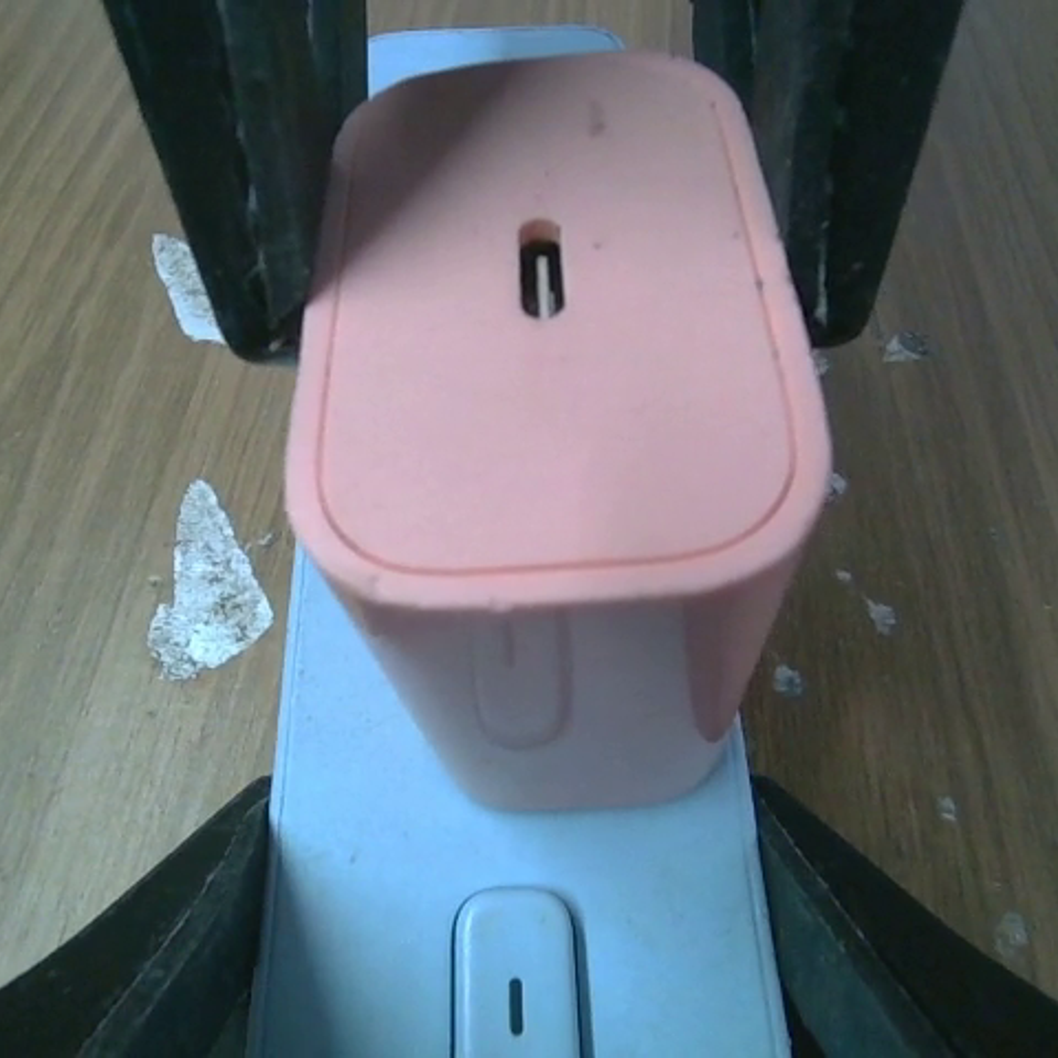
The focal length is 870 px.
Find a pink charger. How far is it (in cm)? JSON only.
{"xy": [558, 450], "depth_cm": 4.2}
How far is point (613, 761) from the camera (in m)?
0.061
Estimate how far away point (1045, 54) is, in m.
0.195
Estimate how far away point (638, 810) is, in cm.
7.5
